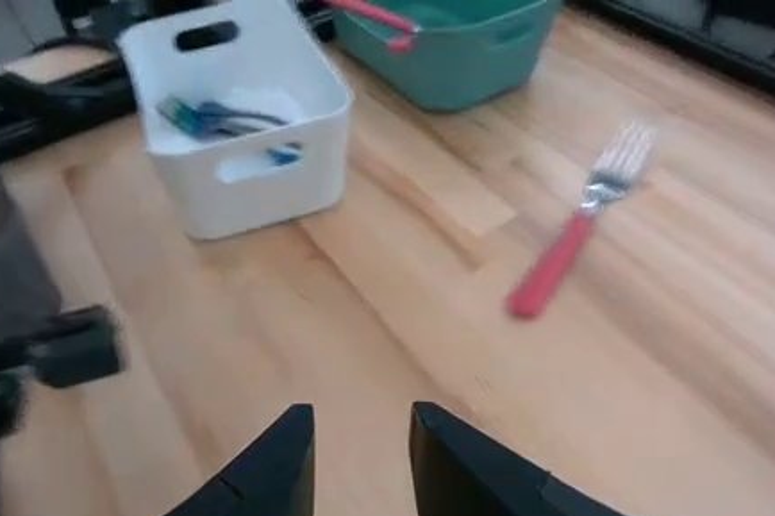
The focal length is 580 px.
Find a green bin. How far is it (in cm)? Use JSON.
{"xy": [470, 59], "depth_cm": 44.7}
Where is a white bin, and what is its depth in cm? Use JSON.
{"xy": [268, 72], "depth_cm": 51.4}
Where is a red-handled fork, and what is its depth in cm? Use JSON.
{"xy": [622, 163], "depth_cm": 43.1}
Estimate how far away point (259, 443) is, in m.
0.086
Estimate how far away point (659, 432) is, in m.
0.302
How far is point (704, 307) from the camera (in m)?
0.348
